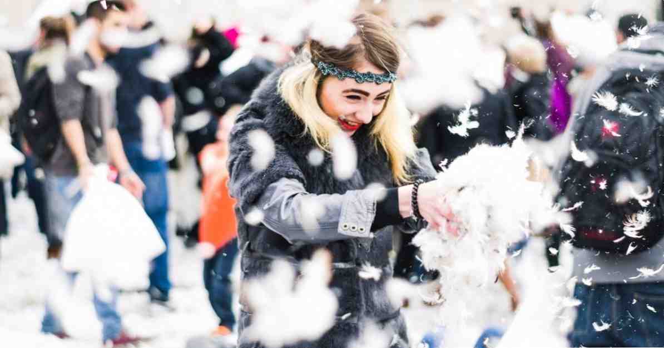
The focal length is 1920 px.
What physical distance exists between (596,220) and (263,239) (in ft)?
3.33

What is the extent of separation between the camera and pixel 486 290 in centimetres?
1154

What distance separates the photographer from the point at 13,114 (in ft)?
41.8

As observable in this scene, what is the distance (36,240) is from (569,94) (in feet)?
20.3

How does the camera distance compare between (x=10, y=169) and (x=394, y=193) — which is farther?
(x=10, y=169)

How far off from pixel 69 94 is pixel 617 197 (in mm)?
4704

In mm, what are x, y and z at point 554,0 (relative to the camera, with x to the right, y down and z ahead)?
(1298, -1013, 11160)

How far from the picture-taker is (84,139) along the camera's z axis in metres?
9.86

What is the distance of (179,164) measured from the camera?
1597 centimetres

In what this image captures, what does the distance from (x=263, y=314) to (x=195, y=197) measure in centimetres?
1134

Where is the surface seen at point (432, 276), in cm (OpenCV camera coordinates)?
(46, 46, 872)

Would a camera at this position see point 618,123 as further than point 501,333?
No

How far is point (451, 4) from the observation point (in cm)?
1274

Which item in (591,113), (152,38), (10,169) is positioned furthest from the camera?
(10,169)

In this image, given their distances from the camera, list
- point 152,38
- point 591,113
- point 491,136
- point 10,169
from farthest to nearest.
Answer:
point 10,169
point 152,38
point 491,136
point 591,113

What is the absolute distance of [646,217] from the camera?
536 centimetres

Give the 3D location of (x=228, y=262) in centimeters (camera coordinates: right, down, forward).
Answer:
(-53, 46, 983)

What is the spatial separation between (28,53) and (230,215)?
86.9 inches

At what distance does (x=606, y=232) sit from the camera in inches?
215

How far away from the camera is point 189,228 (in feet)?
48.4

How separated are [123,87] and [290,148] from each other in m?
5.59

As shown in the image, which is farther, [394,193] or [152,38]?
[152,38]

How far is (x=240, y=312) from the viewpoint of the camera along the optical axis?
5.40m
